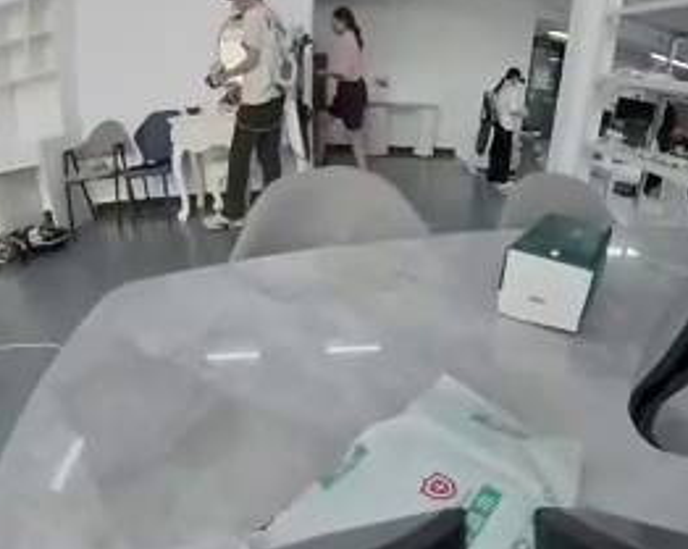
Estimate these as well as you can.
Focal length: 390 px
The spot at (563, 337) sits 343 millimeters from the camera.
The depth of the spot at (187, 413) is 309 millimeters.
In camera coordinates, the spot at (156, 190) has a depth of 3775 millimeters.
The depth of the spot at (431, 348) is 349 millimeters.
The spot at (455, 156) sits 6062 millimeters from the camera.
